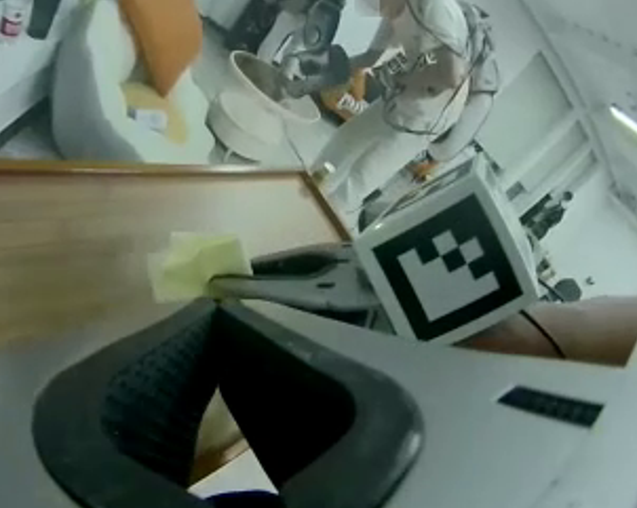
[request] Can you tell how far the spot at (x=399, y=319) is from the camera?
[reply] Around 6.3 in.
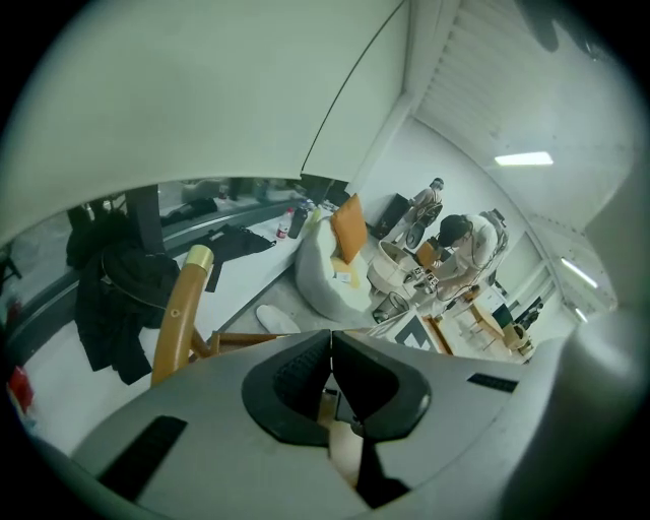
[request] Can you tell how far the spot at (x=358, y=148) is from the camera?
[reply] Around 62.9 in.
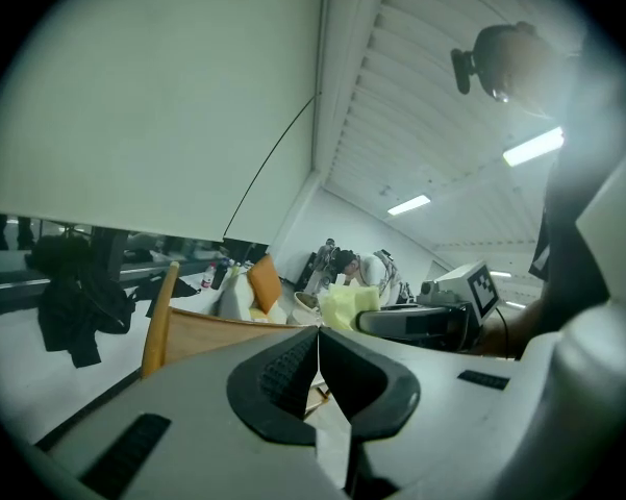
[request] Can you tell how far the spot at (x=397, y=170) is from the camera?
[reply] Around 90.4 in.
